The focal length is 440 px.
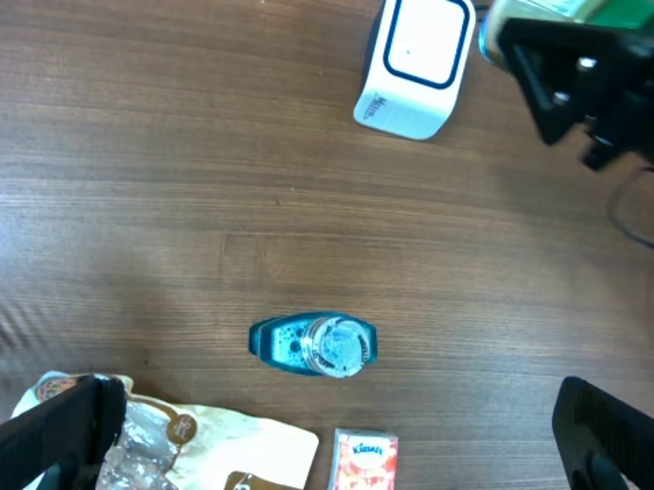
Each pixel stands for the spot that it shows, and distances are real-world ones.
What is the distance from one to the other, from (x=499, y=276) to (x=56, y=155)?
1.437 feet

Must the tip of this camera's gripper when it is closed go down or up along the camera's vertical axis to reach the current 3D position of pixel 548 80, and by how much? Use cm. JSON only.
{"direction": "up", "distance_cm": 13.0}

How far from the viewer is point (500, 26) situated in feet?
0.895

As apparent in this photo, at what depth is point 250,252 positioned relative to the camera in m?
0.406

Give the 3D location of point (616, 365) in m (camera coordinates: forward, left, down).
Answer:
(0.475, -0.318, 0.132)

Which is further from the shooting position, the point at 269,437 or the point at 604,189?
the point at 604,189

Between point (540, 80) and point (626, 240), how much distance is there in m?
0.356

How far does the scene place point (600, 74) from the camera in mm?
221

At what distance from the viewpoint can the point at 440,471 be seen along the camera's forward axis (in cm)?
40.7

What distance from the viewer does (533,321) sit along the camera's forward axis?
0.461m

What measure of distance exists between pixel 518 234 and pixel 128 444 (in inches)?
16.54

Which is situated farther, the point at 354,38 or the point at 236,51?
the point at 354,38

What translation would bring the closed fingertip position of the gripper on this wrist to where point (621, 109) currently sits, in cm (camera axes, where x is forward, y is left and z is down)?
(13.2, -15.5, -10.5)

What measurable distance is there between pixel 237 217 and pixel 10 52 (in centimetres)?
24.7

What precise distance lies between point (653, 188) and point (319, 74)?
43.6cm

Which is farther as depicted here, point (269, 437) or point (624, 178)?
point (624, 178)

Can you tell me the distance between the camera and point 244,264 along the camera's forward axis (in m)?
0.403

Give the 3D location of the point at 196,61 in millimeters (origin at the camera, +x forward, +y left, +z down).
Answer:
(431, 127, -179)

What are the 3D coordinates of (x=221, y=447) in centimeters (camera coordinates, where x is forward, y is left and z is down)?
(34.8, 8.3, 16.0)

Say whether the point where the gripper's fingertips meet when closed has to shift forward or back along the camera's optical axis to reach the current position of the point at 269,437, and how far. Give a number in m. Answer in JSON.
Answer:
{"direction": "forward", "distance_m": 0.265}

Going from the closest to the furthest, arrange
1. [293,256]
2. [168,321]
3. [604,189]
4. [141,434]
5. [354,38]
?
[141,434] < [168,321] < [293,256] < [354,38] < [604,189]

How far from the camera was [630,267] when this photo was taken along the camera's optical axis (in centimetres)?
50.6

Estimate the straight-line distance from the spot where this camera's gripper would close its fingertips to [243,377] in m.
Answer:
0.308

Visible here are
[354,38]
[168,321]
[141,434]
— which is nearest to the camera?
[141,434]

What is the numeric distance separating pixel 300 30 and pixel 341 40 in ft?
0.147

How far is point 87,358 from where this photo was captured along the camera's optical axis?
358 mm

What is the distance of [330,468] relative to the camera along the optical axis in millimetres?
383
